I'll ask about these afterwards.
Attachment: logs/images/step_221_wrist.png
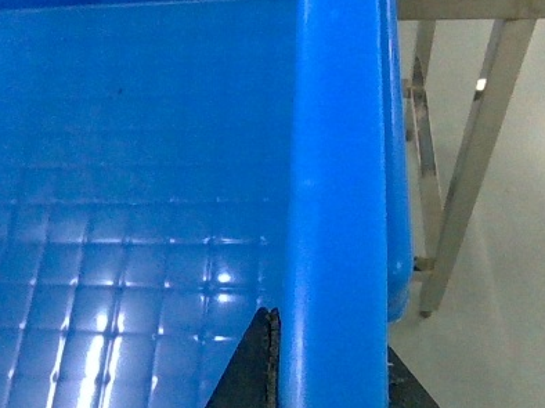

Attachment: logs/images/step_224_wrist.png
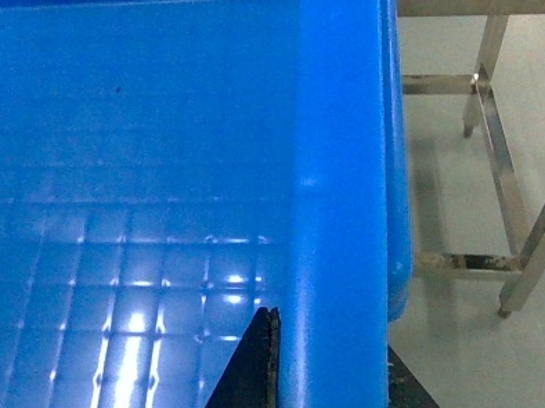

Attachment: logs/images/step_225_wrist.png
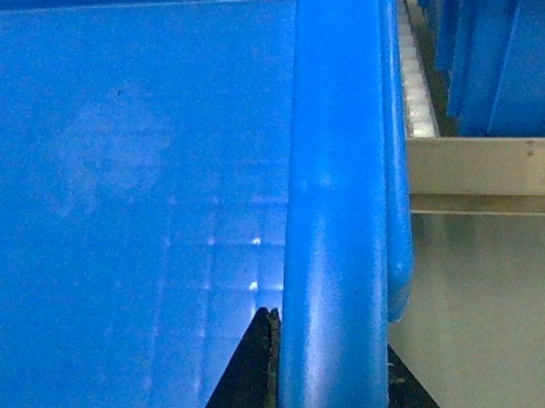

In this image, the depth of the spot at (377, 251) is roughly 3.4 inches.
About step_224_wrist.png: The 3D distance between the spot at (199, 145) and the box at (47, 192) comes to 3.2 inches.
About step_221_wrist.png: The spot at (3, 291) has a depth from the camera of 10.1 inches.
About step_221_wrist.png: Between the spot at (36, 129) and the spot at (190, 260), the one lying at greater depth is the spot at (36, 129).
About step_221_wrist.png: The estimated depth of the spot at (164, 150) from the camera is 11.1 inches.
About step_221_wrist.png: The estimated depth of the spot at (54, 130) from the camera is 11.6 inches.
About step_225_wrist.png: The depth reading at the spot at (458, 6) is 20.0 inches.
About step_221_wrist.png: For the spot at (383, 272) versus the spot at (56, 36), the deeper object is the spot at (56, 36).
